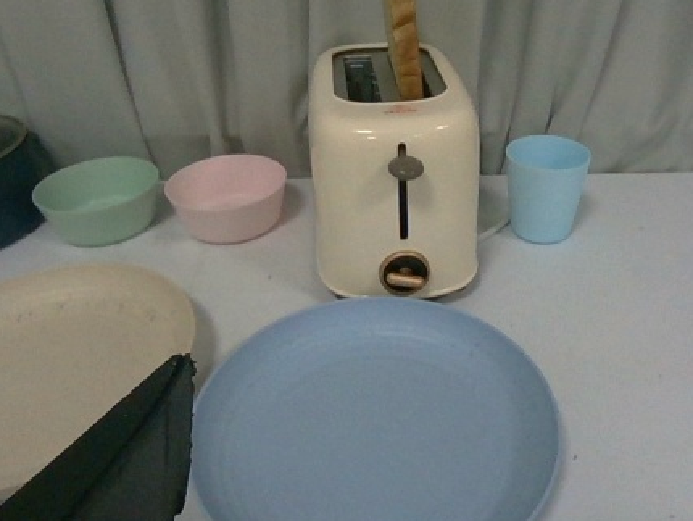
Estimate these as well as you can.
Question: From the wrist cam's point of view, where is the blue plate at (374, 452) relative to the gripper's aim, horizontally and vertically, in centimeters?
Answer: 1.1 cm left, 25.7 cm down

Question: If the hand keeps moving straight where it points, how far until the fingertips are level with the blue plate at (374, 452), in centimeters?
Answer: 19.4 cm

